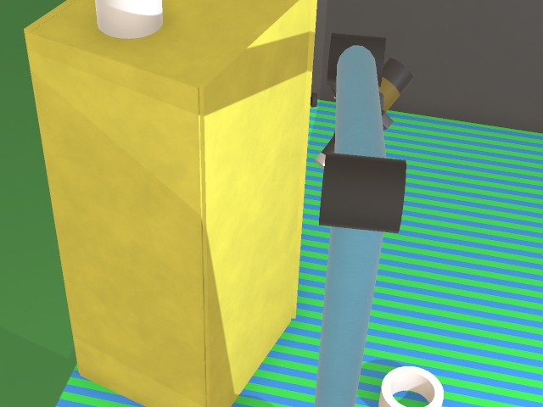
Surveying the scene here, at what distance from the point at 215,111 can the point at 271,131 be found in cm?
20.2

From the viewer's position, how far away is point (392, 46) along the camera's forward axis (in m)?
2.220

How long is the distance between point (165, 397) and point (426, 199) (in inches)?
31.35

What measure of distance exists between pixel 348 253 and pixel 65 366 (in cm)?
171.6

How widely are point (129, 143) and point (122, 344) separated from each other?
0.433 m

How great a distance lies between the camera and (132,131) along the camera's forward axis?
4.035 ft

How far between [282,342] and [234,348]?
214 mm

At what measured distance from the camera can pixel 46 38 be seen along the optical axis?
1.208m

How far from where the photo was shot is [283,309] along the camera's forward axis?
67.58 inches

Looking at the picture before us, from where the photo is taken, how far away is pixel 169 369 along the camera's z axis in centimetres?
151.7

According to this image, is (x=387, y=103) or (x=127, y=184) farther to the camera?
(x=387, y=103)

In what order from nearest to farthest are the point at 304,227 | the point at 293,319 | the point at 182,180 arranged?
1. the point at 182,180
2. the point at 293,319
3. the point at 304,227

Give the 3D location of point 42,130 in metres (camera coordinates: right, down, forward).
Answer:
(-0.322, -0.103, 1.319)

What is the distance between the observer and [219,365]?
1505 mm

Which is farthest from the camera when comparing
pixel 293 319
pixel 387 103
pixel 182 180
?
pixel 293 319

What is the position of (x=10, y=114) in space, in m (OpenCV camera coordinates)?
(-0.962, -0.330, 3.451)

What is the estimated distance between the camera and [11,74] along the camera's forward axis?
365.6 centimetres

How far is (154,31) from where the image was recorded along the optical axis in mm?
1226

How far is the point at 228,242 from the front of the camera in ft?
4.485

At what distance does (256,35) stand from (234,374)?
626 millimetres

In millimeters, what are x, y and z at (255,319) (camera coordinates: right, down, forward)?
(-27, 197, 1592)

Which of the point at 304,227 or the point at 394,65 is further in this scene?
the point at 304,227

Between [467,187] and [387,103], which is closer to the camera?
[387,103]
